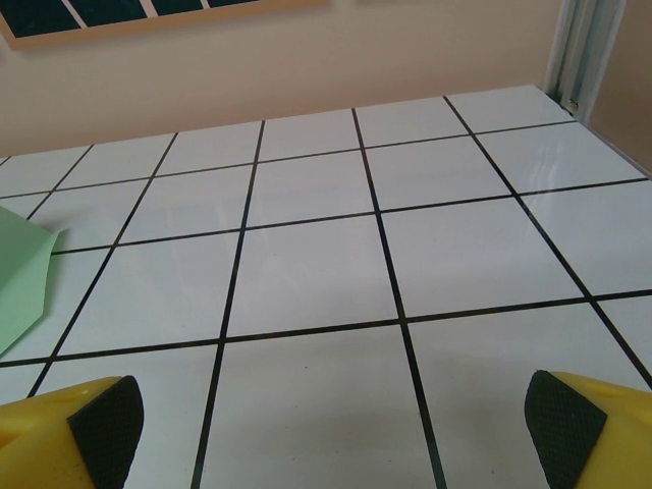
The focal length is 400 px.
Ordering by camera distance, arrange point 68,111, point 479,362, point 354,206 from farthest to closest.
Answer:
point 68,111
point 354,206
point 479,362

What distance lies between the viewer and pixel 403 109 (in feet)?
1.382

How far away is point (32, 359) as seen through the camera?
0.754 feet

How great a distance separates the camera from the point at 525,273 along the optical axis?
232 mm

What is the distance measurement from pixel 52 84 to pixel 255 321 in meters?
0.395

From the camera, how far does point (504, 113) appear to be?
387 millimetres

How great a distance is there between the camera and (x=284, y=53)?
42.6 cm

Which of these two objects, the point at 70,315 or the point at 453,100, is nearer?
the point at 70,315

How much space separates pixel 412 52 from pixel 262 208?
0.840 feet

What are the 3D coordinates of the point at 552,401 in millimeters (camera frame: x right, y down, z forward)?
(48, 32, 83)

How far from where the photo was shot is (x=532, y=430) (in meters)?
0.092

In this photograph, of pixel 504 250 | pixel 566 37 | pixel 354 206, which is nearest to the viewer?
pixel 504 250

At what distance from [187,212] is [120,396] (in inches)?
10.12

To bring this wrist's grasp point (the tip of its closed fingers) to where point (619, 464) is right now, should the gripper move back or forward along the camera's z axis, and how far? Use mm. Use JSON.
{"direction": "back", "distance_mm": 28}

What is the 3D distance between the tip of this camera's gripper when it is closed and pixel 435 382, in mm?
111

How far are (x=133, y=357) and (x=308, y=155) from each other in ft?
0.752

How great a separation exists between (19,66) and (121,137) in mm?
114

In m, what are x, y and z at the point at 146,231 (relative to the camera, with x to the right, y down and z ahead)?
(-0.140, -0.013, 0.312)

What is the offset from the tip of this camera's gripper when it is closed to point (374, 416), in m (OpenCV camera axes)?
(0.020, 0.041, 0.087)

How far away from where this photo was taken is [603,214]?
26.2 cm

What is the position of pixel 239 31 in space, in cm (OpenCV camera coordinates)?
(-8.8, -22.4, 41.0)

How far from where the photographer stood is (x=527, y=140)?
0.345 meters

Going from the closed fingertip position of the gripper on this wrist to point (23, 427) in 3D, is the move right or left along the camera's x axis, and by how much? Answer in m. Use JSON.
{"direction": "left", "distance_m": 0.055}

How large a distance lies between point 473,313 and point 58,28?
0.472 m

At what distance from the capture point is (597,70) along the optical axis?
414mm

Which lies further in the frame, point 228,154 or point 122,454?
point 228,154
